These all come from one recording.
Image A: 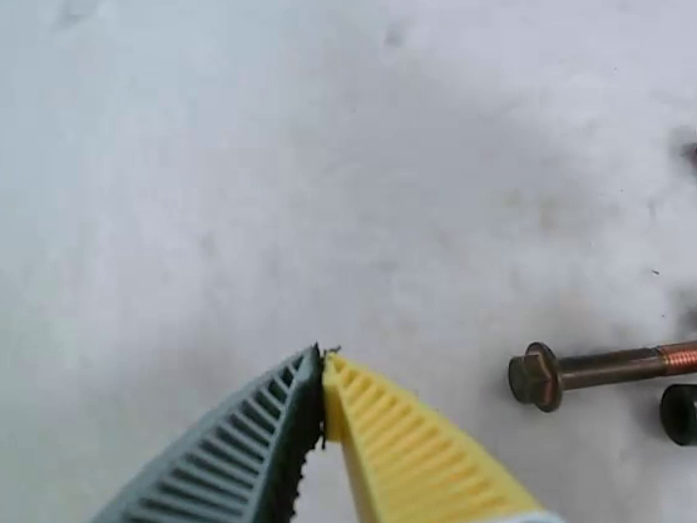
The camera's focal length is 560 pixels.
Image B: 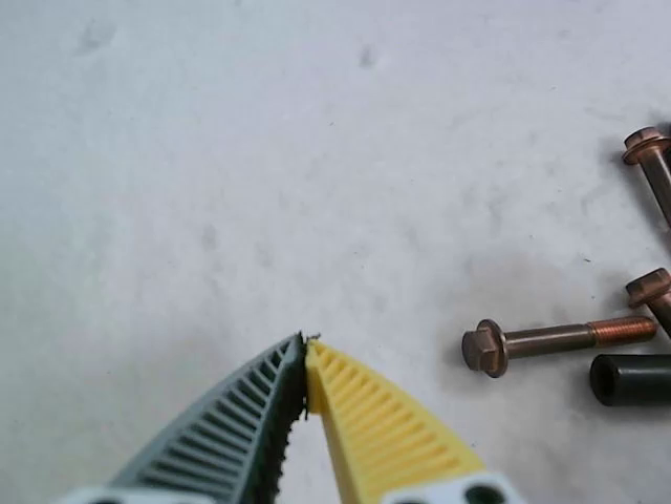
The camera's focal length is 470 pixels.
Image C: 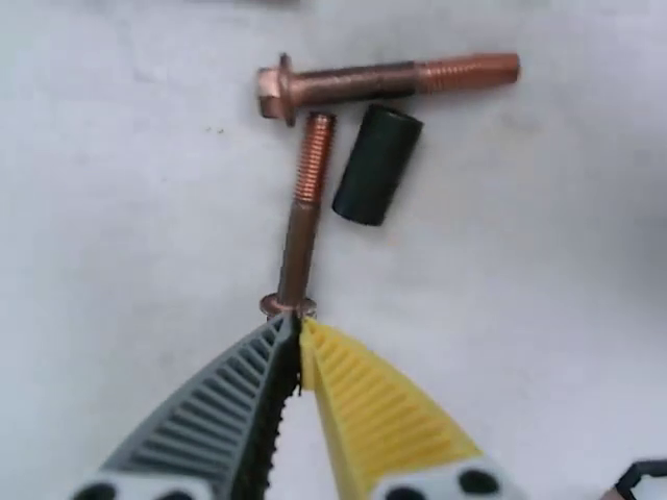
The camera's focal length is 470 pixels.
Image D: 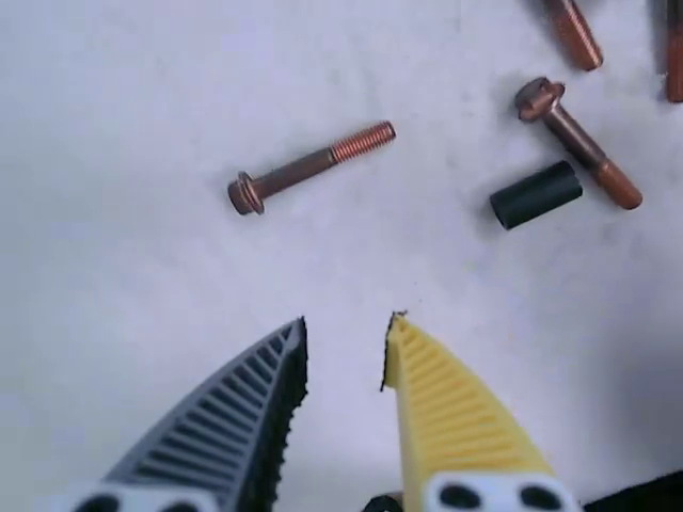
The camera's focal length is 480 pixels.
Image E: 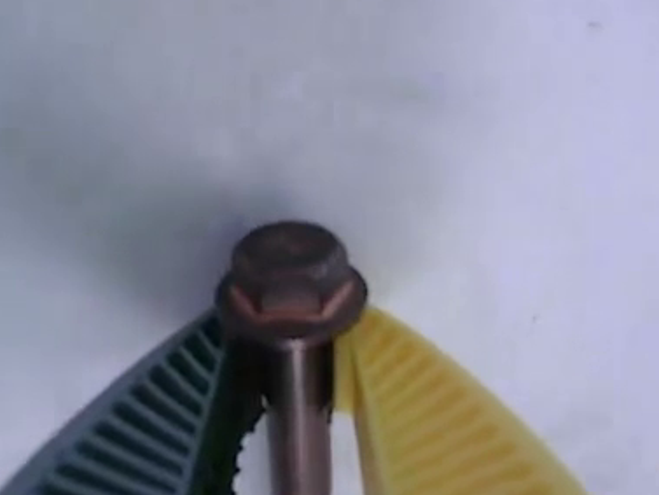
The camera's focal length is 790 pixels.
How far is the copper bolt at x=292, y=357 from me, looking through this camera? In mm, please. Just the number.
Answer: 111
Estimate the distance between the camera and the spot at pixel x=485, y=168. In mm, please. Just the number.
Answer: 125
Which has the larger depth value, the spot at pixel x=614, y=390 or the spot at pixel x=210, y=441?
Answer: spot at pixel x=614, y=390
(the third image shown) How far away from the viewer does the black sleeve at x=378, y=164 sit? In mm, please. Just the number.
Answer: 161
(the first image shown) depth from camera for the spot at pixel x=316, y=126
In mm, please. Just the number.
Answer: 243
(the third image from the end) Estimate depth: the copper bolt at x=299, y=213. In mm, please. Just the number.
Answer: 173
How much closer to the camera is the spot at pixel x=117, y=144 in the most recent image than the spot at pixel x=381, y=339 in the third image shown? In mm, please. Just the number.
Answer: 77
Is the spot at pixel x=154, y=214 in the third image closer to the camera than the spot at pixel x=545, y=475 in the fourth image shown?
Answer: No
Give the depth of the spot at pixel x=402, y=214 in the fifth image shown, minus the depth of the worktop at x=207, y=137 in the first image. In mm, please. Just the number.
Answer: -120
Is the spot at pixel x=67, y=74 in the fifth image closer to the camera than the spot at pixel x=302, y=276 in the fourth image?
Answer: Yes
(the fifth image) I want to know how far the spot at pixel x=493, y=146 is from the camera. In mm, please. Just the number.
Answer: 124
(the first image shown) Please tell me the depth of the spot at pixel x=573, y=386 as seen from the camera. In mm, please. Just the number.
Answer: 178
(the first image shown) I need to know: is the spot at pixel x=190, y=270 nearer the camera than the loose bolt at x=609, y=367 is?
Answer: No
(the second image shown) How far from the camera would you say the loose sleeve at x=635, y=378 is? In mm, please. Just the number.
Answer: 166
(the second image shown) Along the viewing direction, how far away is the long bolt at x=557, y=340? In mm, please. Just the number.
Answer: 179
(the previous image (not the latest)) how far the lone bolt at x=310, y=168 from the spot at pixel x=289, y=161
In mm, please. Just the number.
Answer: 12
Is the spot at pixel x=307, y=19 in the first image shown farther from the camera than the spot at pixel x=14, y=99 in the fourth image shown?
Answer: Yes
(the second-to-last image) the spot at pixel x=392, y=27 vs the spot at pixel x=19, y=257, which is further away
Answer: spot at pixel x=19, y=257
